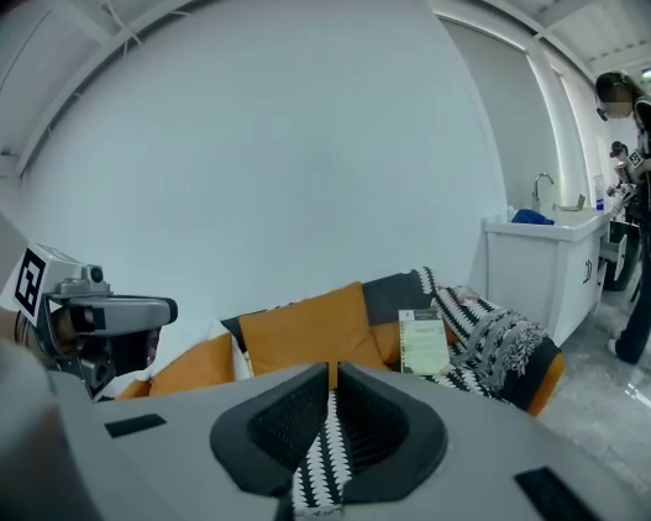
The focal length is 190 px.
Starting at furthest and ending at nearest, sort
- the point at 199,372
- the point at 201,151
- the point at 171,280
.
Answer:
the point at 171,280
the point at 201,151
the point at 199,372

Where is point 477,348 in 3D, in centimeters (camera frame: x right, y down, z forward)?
(51.5, 29.4, 48.5)

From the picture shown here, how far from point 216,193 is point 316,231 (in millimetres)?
485

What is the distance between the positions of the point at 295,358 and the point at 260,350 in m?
0.15

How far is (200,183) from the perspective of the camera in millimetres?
741

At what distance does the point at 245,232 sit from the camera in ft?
2.61

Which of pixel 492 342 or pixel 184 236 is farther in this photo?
pixel 184 236

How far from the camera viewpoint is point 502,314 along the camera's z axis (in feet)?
1.48

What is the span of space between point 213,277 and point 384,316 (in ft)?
2.66

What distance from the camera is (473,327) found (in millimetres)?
513

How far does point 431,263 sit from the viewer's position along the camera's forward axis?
0.87 m

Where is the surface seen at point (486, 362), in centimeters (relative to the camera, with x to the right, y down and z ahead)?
(52.0, 32.5, 43.8)

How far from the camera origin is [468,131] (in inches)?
29.90

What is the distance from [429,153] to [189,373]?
1468 millimetres

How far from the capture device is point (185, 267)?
795mm

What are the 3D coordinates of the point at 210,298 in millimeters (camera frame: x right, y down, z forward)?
(-563, 179, 826)

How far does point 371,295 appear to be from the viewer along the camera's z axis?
80.5cm

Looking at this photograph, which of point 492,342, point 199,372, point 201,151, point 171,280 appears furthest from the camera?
point 171,280

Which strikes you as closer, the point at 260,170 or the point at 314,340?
the point at 314,340

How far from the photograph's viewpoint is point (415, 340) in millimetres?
607

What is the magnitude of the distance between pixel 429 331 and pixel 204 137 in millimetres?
1273

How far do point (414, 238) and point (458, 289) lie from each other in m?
0.31

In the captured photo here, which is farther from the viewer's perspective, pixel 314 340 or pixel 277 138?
pixel 277 138
